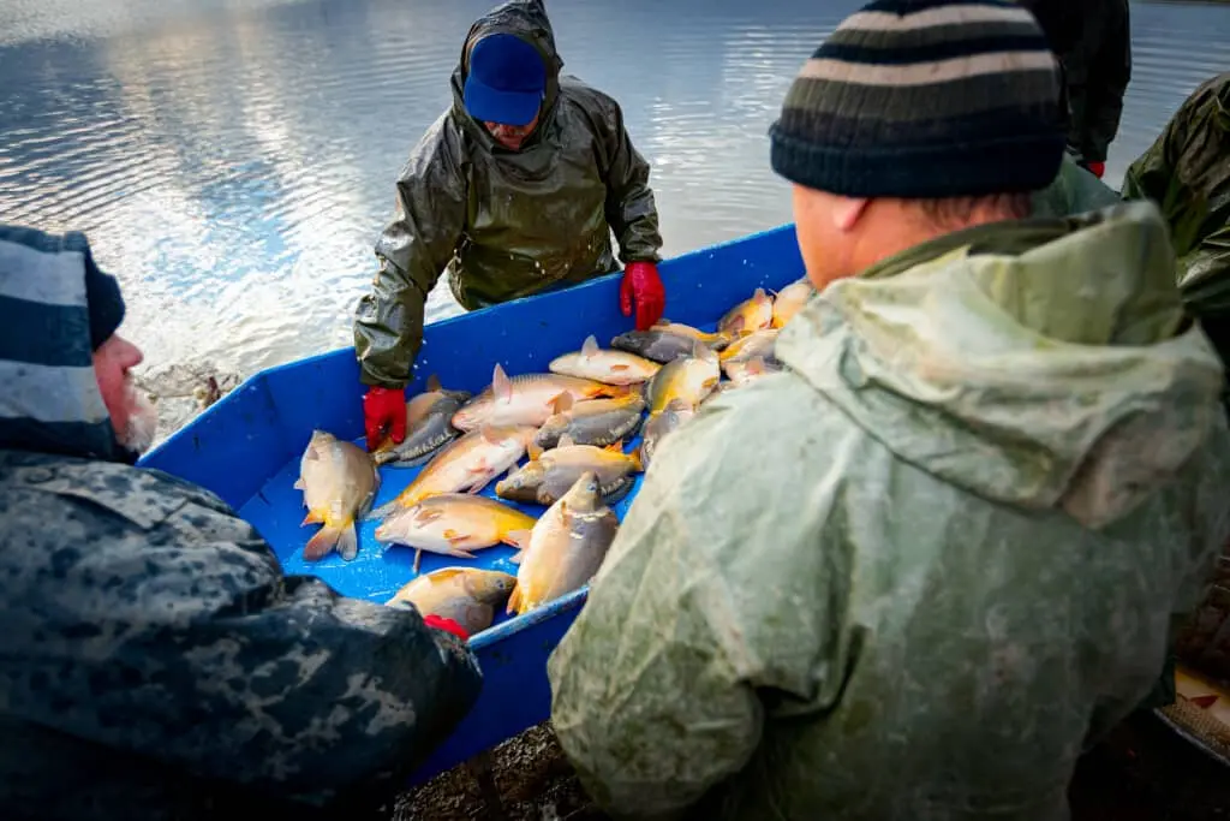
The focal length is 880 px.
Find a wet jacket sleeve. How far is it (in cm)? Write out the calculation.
Position in the image: (411, 257)
Endpoints: (374, 382), (448, 114)
Size in pixels = √((448 − 374)² + (382 − 114)²) = 278 px
Actual size ≈ 60.1 cm
Depth = focal length × actual size ÷ size in pixels = 880 × 60.1 ÷ 278 = 190.2 cm
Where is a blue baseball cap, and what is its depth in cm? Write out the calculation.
Position in the image: (505, 81)
Endpoints: (505, 35), (505, 124)
Size in pixels = 124 − 35 = 89 px
Actual size ≈ 18.3 cm
Depth = focal length × actual size ÷ size in pixels = 880 × 18.3 ÷ 89 = 180.9 cm
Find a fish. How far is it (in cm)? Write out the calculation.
Position in the image: (526, 399)
Endpoints: (453, 414), (630, 388)
Size in pixels = √((630 − 453)² + (414 − 388)²) = 179 px
Actual size ≈ 40.0 cm
Depth = focal length × actual size ÷ size in pixels = 880 × 40.0 ÷ 179 = 196.6 cm
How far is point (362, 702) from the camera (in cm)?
98.3
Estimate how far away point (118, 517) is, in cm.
90.0
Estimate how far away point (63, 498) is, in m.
0.884
